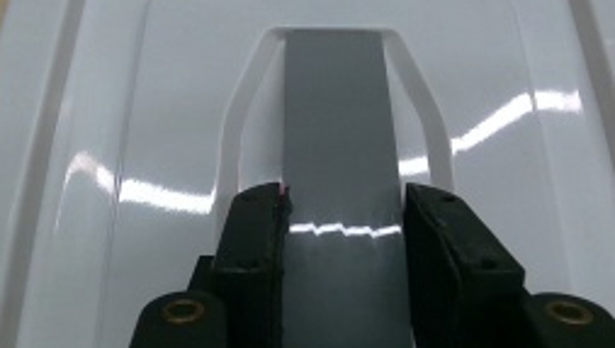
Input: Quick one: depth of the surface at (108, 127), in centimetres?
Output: Roughly 13.5 centimetres
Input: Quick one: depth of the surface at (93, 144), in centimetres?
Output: Roughly 13.3 centimetres
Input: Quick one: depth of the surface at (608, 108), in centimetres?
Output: Roughly 14.7 centimetres
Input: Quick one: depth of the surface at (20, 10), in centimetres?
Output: Roughly 14.2 centimetres
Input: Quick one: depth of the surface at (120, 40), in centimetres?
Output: Roughly 14.5 centimetres
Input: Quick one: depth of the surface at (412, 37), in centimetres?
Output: Roughly 15.1 centimetres
